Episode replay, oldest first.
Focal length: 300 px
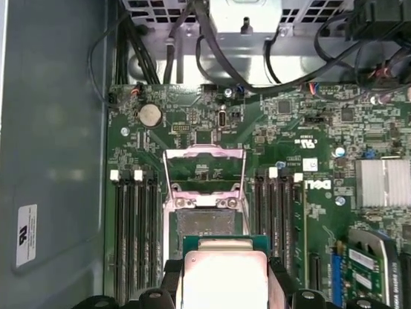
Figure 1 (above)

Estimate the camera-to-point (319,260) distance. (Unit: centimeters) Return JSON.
{"value_cm": 25.3}
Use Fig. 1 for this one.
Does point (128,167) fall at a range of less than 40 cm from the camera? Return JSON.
{"value": true}
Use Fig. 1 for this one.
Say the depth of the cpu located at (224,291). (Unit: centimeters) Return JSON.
{"value_cm": 14.4}
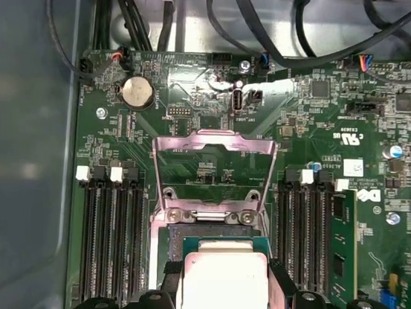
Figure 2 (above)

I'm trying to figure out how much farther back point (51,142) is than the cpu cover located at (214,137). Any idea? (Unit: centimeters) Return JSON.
{"value_cm": 3.1}
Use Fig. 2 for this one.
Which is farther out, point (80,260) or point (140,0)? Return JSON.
{"value": "point (140,0)"}
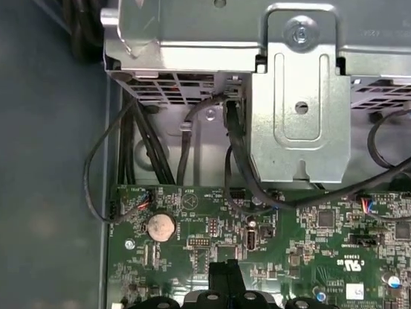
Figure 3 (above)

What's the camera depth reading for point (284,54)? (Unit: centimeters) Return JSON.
{"value_cm": 14.2}
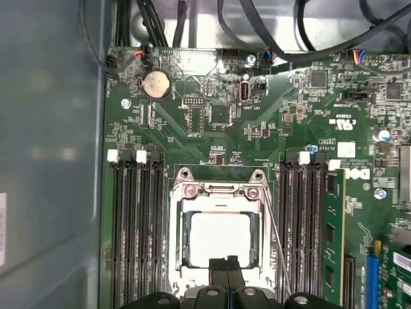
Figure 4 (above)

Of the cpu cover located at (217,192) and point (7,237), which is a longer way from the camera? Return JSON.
{"value": "cpu cover located at (217,192)"}
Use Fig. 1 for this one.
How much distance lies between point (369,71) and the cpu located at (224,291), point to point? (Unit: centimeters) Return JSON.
{"value_cm": 24.3}
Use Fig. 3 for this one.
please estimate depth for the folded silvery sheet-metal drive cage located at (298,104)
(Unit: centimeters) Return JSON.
{"value_cm": 14.2}
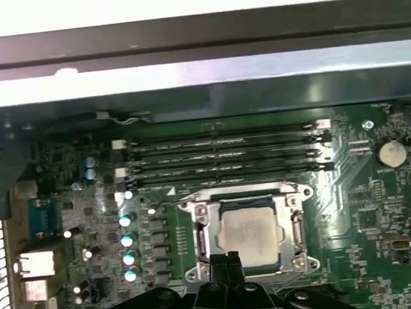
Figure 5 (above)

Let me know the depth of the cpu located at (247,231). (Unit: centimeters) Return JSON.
{"value_cm": 21.8}
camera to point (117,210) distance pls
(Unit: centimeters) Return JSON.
{"value_cm": 22.8}
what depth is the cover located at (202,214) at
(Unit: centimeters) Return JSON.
{"value_cm": 22.1}
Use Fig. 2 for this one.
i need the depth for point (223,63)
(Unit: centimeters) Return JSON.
{"value_cm": 19.8}
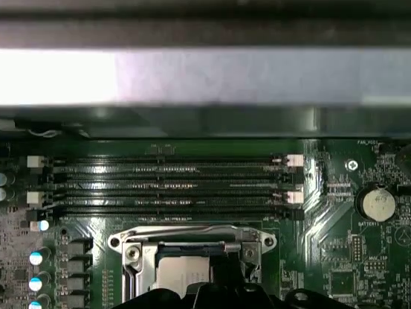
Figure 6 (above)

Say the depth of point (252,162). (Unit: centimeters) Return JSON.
{"value_cm": 18.0}
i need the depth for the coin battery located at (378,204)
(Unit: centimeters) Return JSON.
{"value_cm": 17.5}
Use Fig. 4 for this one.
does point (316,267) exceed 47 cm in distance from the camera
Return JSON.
{"value": false}
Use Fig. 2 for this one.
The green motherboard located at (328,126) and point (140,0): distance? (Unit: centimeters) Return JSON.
{"value_cm": 16.5}
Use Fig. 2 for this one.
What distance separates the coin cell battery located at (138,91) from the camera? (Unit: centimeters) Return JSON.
{"value_cm": 19.2}
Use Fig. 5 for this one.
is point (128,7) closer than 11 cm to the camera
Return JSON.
{"value": false}
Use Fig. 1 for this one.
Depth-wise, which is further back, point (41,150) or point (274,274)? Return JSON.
{"value": "point (41,150)"}
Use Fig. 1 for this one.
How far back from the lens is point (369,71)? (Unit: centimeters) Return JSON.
{"value_cm": 27.3}
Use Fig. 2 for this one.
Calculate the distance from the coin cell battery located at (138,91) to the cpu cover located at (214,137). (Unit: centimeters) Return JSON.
{"value_cm": 7.8}
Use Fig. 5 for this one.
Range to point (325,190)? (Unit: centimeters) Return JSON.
{"value_cm": 22.5}
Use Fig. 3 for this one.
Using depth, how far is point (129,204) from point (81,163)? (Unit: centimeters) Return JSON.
{"value_cm": 5.8}
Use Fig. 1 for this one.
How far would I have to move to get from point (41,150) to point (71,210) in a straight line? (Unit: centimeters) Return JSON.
{"value_cm": 5.7}
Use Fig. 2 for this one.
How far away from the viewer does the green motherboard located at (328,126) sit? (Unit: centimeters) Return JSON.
{"value_cm": 19.7}
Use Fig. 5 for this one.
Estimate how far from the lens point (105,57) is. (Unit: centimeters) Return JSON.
{"value_cm": 7.8}
